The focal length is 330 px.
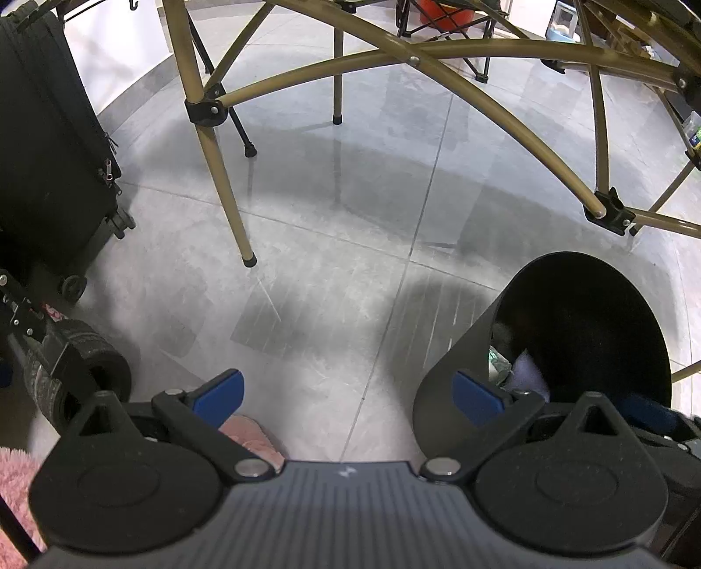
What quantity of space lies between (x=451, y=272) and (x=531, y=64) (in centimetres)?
127.1

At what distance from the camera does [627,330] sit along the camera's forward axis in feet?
0.794

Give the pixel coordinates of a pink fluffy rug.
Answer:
(249, 431)

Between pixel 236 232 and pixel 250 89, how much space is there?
0.803 feet

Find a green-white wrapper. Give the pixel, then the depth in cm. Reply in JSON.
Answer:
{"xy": [497, 359], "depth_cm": 41.6}

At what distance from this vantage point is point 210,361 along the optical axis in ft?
1.513

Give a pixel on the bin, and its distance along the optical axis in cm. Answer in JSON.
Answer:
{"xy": [591, 306], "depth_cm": 27.0}

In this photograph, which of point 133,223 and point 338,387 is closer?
point 338,387

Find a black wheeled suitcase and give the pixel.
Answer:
(48, 144)

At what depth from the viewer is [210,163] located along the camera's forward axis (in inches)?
12.86

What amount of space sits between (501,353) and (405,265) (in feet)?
0.704

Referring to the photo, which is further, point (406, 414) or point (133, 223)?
point (133, 223)

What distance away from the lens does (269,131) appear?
0.694 m

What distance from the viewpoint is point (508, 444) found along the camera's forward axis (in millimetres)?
70

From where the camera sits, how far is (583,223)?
2.002ft

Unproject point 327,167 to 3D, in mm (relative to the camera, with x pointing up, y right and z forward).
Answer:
(258, -47, 637)

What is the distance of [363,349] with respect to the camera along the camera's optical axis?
479mm

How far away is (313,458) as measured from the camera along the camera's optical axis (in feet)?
1.336

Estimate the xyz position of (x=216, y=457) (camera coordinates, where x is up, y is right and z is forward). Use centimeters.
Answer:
(-3.7, -3.0, 6.2)

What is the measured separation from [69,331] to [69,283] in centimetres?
21.3

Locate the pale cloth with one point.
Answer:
(528, 372)

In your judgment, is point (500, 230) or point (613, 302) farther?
point (500, 230)
